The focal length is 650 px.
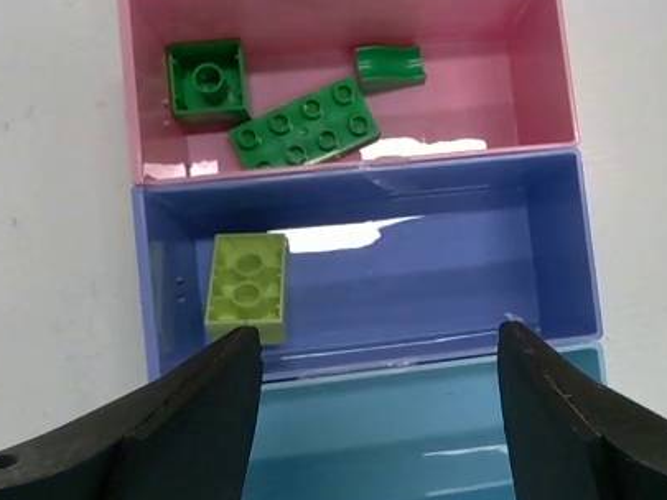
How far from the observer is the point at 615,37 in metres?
0.319

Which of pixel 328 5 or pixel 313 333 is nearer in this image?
pixel 328 5

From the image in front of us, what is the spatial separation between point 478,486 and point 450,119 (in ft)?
0.574

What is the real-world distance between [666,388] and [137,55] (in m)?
0.281

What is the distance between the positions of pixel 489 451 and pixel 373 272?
0.101m

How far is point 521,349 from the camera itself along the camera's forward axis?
0.120 m

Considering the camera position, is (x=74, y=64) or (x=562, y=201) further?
(x=74, y=64)

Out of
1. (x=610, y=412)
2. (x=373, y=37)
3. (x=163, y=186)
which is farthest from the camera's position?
(x=373, y=37)

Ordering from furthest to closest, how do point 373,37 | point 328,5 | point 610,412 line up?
point 373,37, point 328,5, point 610,412

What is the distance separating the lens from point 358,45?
30.7 cm

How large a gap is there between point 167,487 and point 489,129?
0.840ft

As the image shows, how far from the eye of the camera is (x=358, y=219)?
12.16 inches

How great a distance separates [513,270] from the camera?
12.06 inches

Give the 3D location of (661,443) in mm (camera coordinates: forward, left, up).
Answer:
(75, -40, -24)

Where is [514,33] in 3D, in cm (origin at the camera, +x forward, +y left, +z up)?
(29.7, -8.4, 10.1)

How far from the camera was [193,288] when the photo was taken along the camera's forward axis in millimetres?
294

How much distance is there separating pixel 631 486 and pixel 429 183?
0.218m

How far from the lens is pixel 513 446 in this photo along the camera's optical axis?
4.93 inches

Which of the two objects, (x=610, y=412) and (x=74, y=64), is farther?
(x=74, y=64)

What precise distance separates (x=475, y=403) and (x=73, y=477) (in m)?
0.255

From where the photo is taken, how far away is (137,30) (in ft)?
0.818

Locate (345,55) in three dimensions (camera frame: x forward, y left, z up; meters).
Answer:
(0.312, -0.006, 0.093)

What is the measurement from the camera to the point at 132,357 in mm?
308
